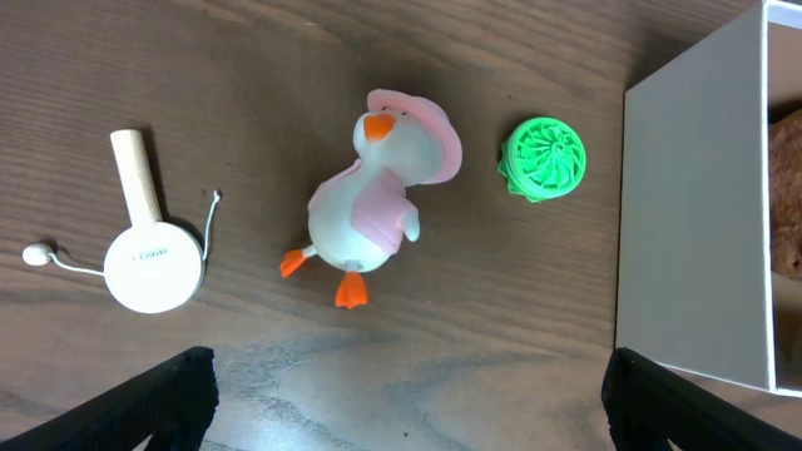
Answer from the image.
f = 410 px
Give the 3D coordinates of the pink hat relative to the camera origin, in cm, with the axis convention x right, y down, z forward. (-1.2, -7.0, 22.4)
